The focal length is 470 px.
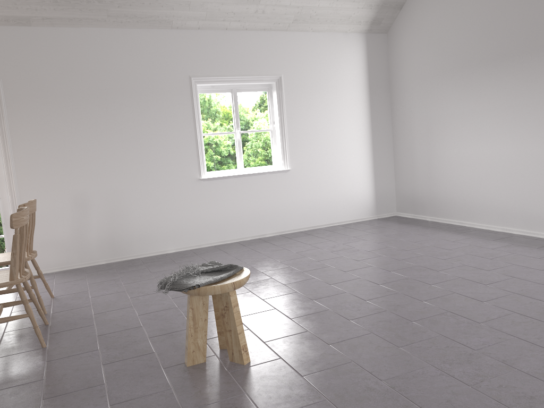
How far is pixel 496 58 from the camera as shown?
5.14 m

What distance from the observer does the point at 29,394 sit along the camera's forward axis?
8.02ft

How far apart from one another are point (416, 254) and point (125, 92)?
12.0 feet

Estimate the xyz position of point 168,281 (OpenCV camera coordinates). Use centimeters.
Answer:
(-56, 42, 256)

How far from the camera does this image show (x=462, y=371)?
2.31 metres

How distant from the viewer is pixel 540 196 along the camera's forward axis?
4.86 m

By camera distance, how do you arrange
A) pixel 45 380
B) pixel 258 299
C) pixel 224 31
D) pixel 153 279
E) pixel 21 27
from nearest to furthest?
pixel 45 380 → pixel 258 299 → pixel 153 279 → pixel 21 27 → pixel 224 31

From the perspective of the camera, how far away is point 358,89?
6628 millimetres

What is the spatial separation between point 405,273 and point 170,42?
3744mm

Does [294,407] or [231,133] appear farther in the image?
[231,133]

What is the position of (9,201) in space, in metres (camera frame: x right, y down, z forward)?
(-2.89, -0.03, 5.19)

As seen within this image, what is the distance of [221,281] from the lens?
8.41ft

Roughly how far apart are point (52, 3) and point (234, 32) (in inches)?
80.9

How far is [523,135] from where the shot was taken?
4.95 metres

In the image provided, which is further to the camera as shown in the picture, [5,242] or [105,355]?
[5,242]

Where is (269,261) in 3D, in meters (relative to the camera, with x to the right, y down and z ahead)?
(-0.03, 0.59, 4.89)

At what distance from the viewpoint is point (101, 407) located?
7.41 feet

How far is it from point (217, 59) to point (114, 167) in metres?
1.81

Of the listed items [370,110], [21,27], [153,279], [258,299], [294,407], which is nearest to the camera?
[294,407]

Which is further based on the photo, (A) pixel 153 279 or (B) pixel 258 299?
(A) pixel 153 279

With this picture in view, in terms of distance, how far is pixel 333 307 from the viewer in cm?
335

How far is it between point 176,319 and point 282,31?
164 inches

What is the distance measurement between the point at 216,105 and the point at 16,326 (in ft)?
11.6
